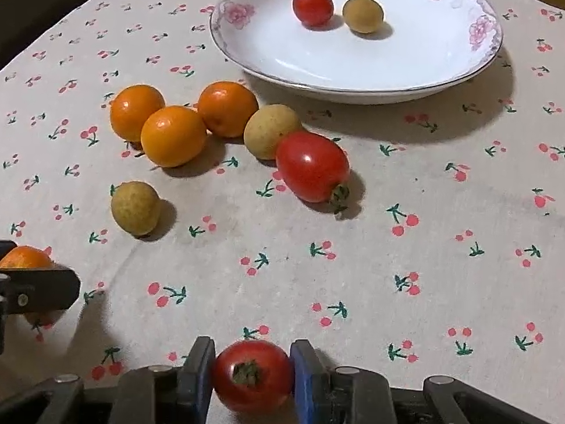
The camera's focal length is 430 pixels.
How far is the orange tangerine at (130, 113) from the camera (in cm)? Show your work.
Actual size ~ 3.4 cm
Edges: (116, 134), (150, 85)
Apparent size = sqrt((150 - 116)**2 + (134 - 85)**2) = 60 px
Depth = focal length * actual size / apparent size = 430 * 3.4 / 60 = 24.4 cm
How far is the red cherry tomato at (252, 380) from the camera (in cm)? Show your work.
Actual size ~ 2.3 cm
Edges: (252, 340), (252, 413)
Apparent size = 413 - 340 = 73 px
Depth = focal length * actual size / apparent size = 430 * 2.3 / 73 = 13.5 cm
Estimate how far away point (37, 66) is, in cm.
32.6
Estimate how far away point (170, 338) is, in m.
0.19
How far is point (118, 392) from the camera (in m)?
0.08
